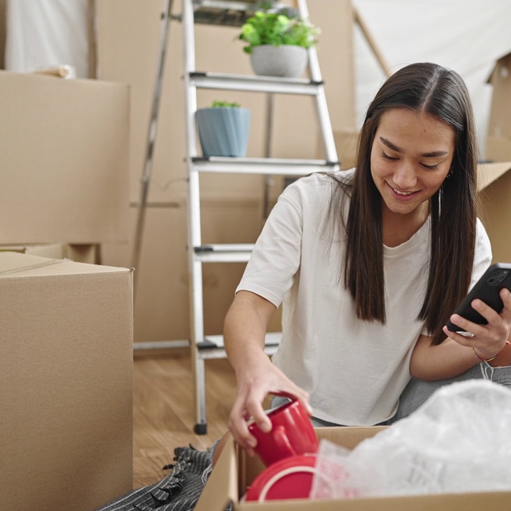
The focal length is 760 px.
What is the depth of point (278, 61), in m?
2.074
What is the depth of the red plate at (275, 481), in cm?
72.9
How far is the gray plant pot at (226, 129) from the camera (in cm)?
199.8
